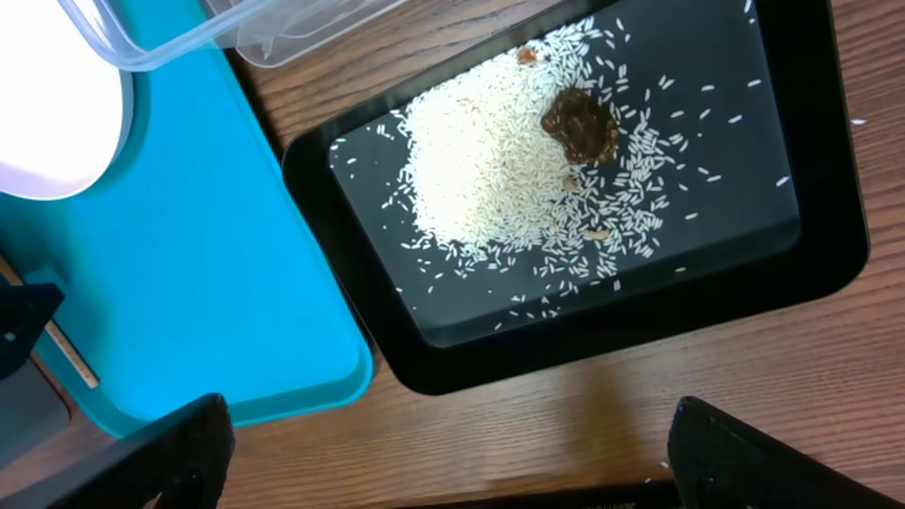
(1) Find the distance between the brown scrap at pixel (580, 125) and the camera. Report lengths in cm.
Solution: 24 centimetres
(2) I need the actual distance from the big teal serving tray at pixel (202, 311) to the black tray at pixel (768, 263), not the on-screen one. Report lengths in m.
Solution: 0.40 metres
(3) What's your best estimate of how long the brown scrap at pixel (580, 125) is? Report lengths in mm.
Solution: 46 millimetres
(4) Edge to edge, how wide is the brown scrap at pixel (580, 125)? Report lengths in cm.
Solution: 3 centimetres
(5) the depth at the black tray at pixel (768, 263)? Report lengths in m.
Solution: 0.27 metres
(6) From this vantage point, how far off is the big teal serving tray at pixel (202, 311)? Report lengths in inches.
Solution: 14 inches
